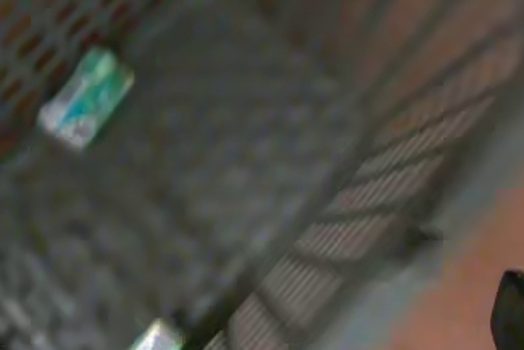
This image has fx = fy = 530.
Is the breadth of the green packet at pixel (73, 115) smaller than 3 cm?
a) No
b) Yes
a)
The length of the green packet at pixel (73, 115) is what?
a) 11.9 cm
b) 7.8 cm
b)
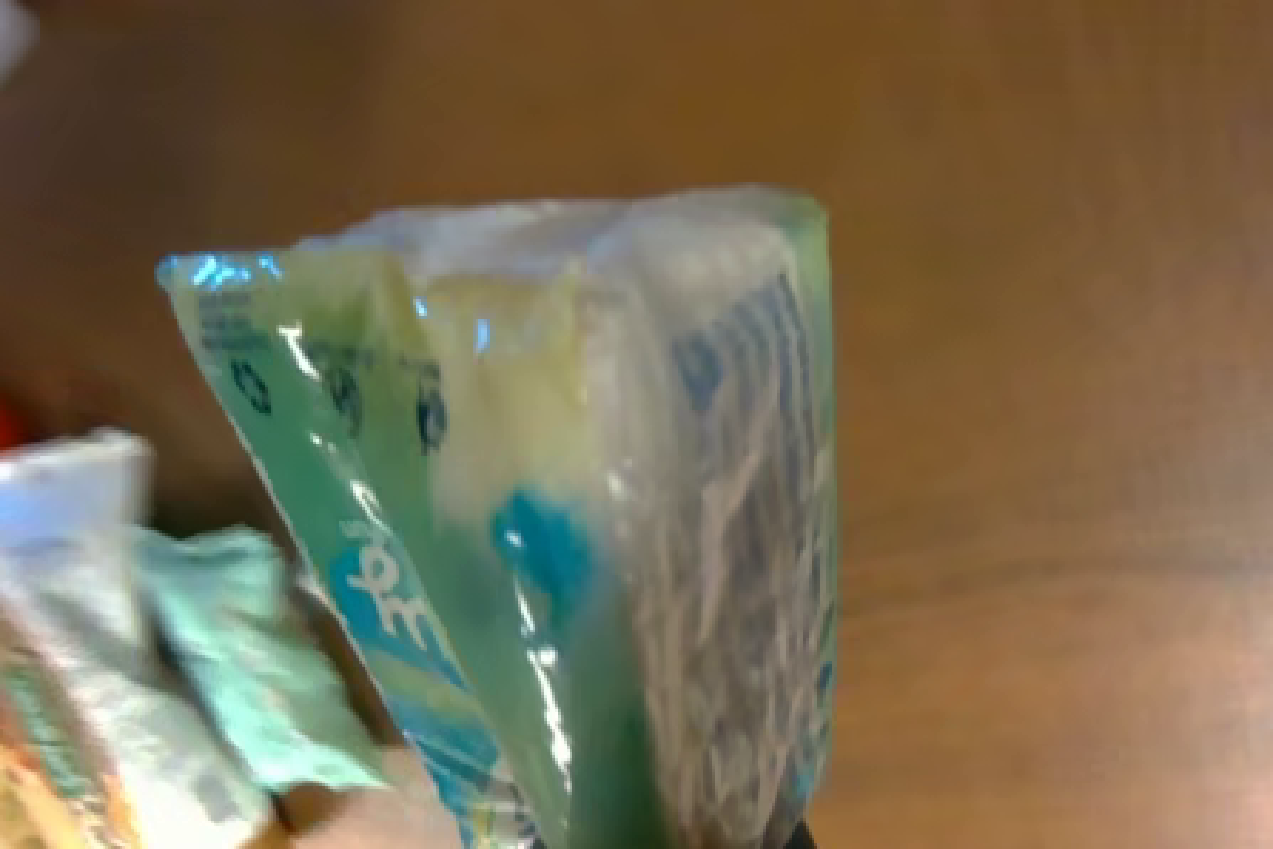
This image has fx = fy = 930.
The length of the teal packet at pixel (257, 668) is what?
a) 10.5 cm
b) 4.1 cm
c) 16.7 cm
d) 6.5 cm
a)
